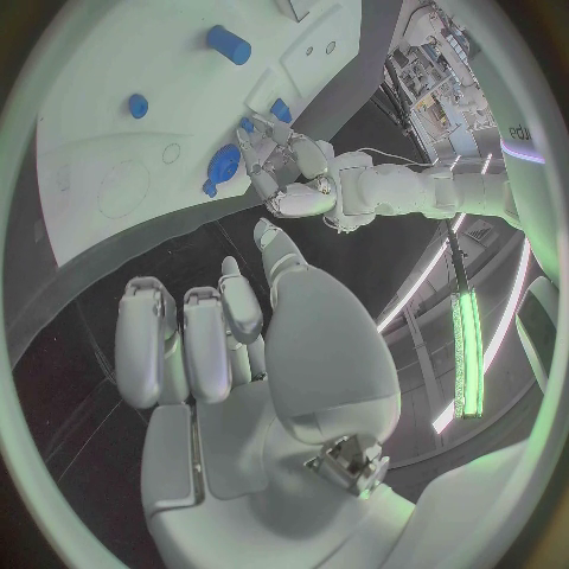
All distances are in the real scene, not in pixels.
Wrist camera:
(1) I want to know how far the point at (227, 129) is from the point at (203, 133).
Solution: 4.1 centimeters
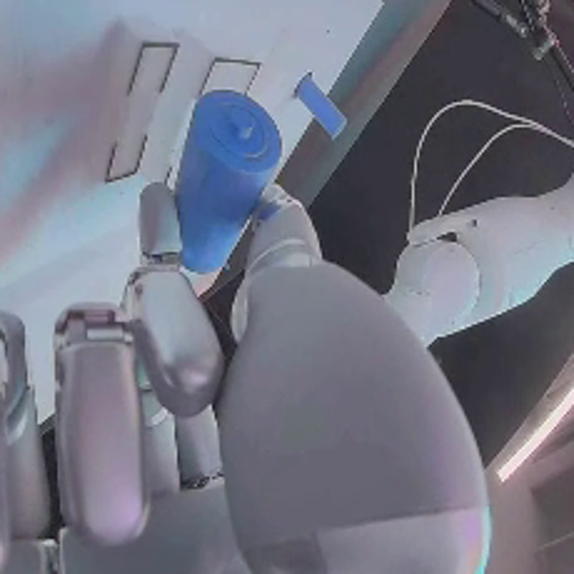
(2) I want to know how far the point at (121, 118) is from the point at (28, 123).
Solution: 3.6 centimeters
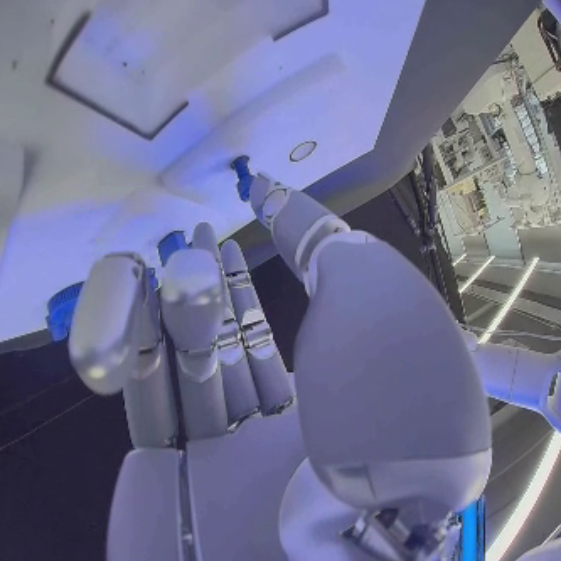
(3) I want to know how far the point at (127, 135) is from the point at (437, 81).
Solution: 23.5 centimeters
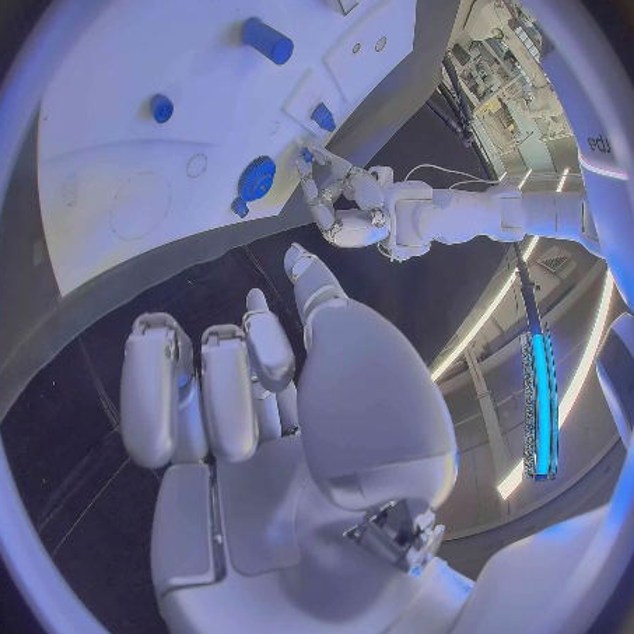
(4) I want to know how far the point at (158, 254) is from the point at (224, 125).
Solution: 14.9 centimeters
